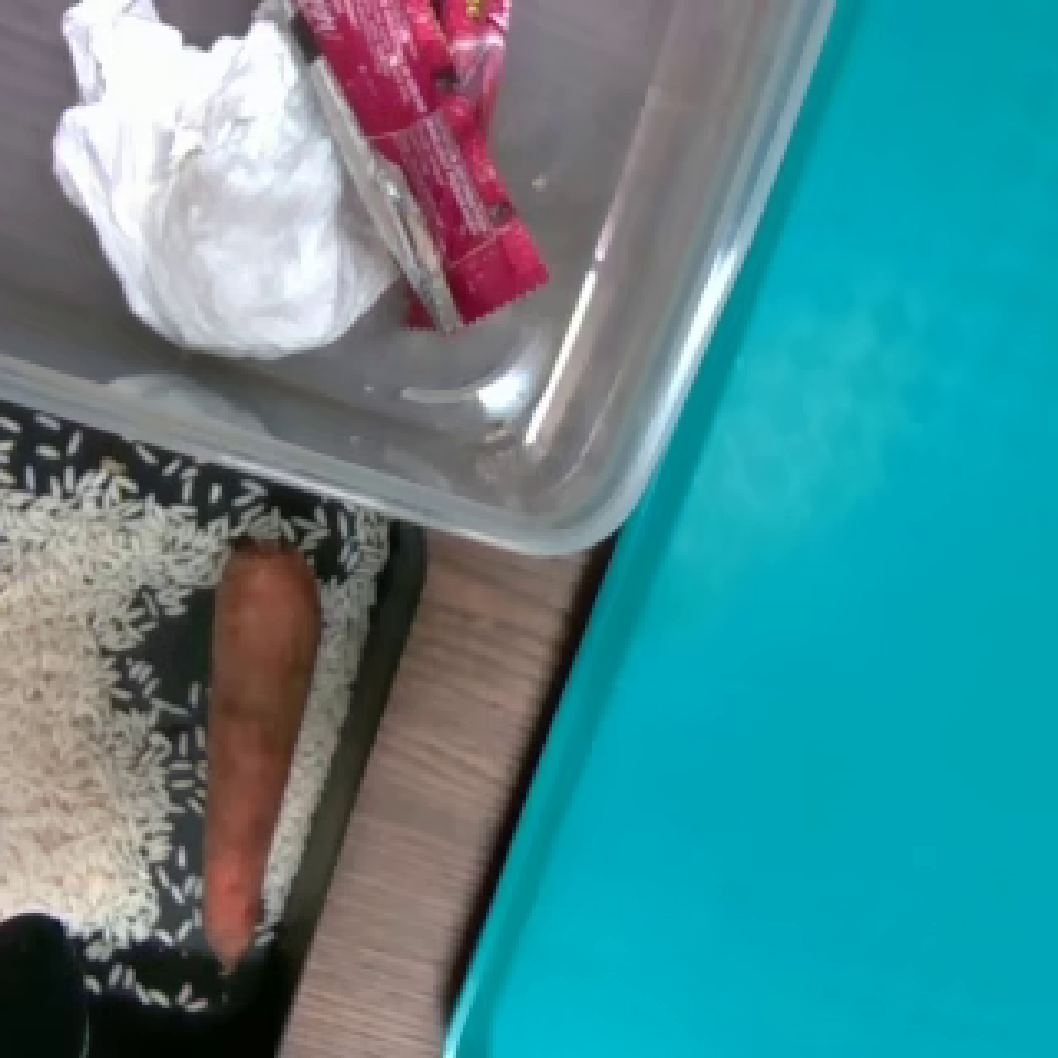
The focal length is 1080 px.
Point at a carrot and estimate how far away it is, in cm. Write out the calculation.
Location: (266, 646)
Edge pixels: (208, 753), (294, 760)
Span in the image = √((294 - 208)² + (760 - 753)²) = 86 px
Actual span ≈ 2.2 cm
Depth = focal length × actual span / span in the image = 1080 × 2.2 / 86 = 27.6 cm
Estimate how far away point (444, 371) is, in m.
0.28
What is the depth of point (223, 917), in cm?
30.1
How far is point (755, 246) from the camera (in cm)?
29.8
